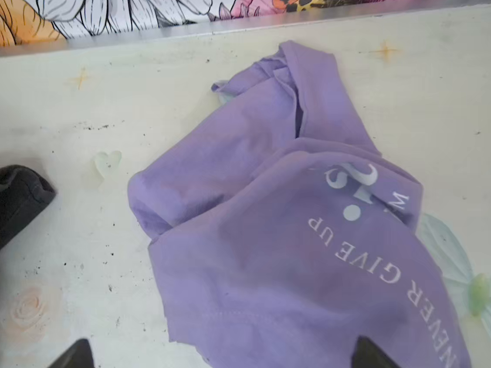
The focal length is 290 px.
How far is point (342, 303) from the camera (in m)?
0.167
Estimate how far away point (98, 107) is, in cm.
36.9
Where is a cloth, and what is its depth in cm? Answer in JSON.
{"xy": [275, 210], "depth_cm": 18.3}
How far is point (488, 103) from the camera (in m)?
0.283
